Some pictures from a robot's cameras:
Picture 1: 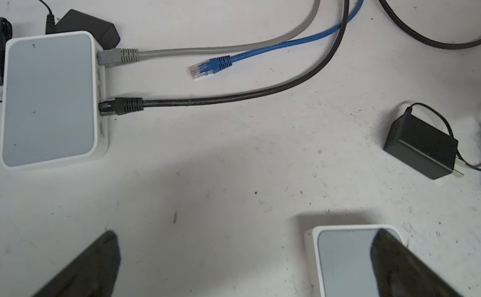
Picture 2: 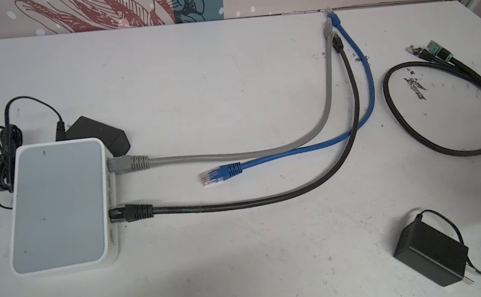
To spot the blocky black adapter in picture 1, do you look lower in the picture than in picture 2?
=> no
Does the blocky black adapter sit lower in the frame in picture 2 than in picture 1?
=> yes
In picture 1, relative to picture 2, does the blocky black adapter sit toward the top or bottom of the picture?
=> top
